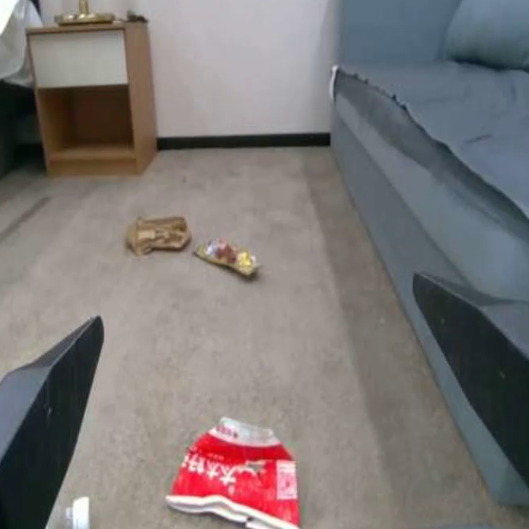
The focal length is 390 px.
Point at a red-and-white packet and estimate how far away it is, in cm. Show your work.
Position in the image: (236, 473)
Edge pixels: (183, 458), (298, 490)
Apparent size = sqrt((298 - 183)^2 + (490 - 458)^2) = 119 px
True size: about 15.3 cm
Depth = focal length * true size / apparent size = 390 * 15.3 / 119 = 50.1 cm
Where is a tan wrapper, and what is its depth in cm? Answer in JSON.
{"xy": [158, 233], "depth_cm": 104.8}
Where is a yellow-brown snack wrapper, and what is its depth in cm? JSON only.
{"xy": [227, 255], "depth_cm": 98.2}
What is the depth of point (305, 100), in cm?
176.4
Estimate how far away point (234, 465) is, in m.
0.514
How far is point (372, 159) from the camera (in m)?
0.945
